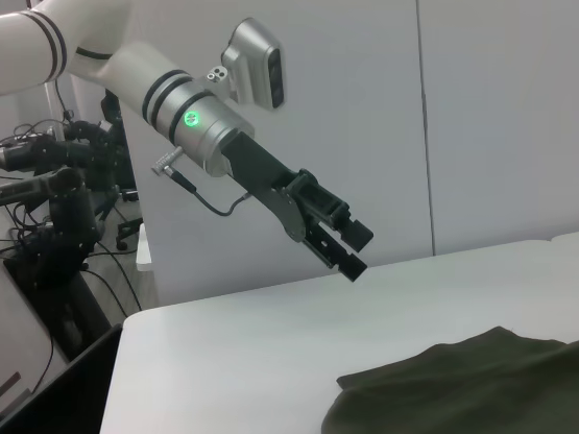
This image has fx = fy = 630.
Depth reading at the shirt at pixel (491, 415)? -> 0.484m
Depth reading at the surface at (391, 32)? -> 0.830m
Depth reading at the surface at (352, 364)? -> 0.611m
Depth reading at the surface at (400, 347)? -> 0.632m
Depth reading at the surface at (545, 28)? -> 0.863m
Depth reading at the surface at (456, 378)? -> 0.538m
